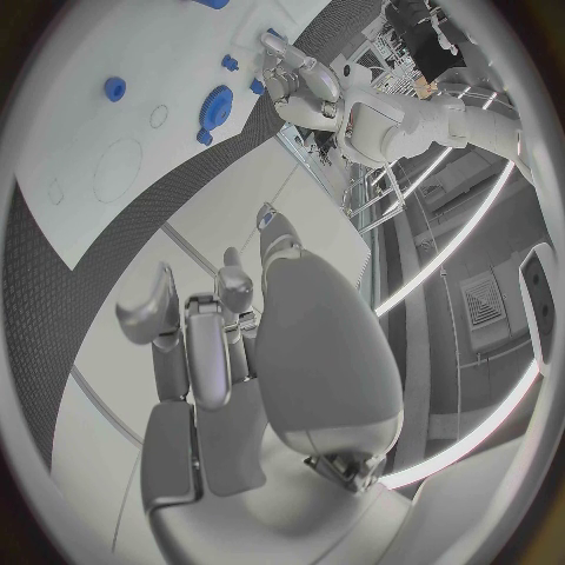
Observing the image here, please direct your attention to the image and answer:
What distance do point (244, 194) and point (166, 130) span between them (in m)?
0.998

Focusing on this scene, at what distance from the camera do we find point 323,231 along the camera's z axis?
1.313 m

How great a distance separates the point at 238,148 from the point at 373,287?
106.84 inches

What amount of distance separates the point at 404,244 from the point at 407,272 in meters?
0.558

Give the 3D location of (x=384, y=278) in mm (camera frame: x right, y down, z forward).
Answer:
(1914, -61, 2494)

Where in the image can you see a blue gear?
(217, 108)

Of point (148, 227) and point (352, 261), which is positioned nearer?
point (148, 227)

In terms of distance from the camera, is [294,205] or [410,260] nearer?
[294,205]

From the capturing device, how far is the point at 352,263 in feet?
4.681

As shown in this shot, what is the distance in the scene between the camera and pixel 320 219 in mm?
1293

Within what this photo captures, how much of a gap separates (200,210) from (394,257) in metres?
3.221

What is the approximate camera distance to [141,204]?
0.195m

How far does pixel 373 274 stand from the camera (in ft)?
8.407

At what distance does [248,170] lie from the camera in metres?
1.070

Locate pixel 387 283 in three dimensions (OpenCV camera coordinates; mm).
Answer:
(2002, 7, 2500)

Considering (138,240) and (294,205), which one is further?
(294,205)

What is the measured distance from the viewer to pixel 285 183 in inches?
46.78

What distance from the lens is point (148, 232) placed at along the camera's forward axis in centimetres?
27.2
